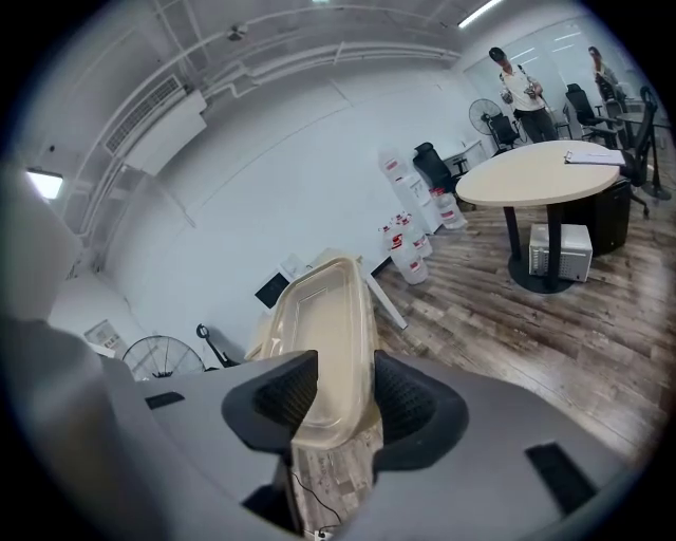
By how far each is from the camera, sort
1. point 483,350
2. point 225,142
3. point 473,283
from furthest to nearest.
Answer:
point 225,142
point 473,283
point 483,350

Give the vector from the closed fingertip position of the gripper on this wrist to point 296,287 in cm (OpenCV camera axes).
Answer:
(-4.3, -3.9, 7.8)

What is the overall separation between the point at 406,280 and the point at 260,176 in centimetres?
228.4

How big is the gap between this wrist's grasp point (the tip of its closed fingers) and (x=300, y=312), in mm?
78

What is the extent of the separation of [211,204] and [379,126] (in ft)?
9.09

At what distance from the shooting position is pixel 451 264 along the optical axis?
5.126 feet

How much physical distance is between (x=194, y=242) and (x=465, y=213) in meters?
3.94

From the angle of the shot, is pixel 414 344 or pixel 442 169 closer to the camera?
pixel 414 344

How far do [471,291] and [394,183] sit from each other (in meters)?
1.88

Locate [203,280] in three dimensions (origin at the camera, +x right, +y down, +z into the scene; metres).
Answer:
(-1.867, 0.064, 1.843)

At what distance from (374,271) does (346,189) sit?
1271 millimetres

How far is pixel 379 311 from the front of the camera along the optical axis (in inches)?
70.73

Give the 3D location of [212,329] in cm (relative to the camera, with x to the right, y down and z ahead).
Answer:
(-189.1, 79.7, 199.9)

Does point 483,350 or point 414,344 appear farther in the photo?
point 414,344

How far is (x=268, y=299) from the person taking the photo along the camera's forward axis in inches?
48.96

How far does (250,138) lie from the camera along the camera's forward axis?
5.333ft

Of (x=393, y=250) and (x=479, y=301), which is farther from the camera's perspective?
(x=393, y=250)

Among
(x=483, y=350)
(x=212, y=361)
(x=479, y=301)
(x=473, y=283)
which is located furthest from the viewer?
(x=212, y=361)

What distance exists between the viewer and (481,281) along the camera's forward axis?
115.1 cm

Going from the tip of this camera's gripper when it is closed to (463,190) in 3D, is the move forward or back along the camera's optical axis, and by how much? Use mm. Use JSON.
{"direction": "forward", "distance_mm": 701}

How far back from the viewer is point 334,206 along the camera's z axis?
212.4cm

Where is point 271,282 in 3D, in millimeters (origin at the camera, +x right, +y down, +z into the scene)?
(-528, 54, 1213)

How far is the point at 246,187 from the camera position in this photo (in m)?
1.77

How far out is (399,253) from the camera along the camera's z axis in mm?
1588

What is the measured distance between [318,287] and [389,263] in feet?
8.12

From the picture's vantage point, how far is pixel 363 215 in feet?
7.38

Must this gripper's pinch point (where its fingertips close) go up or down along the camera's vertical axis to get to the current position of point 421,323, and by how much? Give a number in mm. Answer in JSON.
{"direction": "down", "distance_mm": 364}
